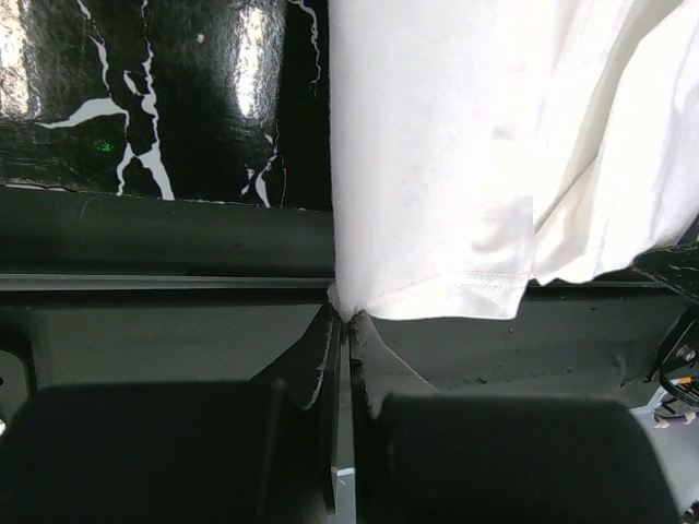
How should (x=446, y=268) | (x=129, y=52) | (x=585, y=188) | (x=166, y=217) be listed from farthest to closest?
(x=585, y=188) > (x=446, y=268) > (x=166, y=217) > (x=129, y=52)

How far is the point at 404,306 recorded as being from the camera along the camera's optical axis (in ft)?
0.543

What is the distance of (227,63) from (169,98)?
21 mm

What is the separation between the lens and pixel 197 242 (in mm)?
163

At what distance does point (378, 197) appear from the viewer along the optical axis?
15.2 centimetres

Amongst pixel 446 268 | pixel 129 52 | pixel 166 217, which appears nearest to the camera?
pixel 129 52

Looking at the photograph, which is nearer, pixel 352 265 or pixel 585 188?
pixel 352 265

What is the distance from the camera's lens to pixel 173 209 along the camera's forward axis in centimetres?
15.1

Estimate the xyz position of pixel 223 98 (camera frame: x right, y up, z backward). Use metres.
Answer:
(-0.041, 0.054, -0.136)

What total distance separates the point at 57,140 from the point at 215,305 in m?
0.078

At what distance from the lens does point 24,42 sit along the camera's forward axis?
112 mm

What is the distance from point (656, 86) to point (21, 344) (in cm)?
27.8

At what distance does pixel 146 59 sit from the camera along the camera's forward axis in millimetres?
123

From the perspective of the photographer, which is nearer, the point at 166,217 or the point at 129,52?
the point at 129,52

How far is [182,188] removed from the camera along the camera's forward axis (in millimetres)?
145

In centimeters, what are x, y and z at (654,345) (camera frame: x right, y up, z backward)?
(24.1, -6.3, -33.5)

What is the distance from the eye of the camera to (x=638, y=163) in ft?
0.673

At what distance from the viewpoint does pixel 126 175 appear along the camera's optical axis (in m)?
0.136

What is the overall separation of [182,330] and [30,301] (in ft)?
0.170

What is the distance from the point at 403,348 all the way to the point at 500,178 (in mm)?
100

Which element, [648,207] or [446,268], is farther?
[648,207]

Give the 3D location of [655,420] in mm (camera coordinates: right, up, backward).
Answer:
(299, -152, -413)

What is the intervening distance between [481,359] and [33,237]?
226 millimetres
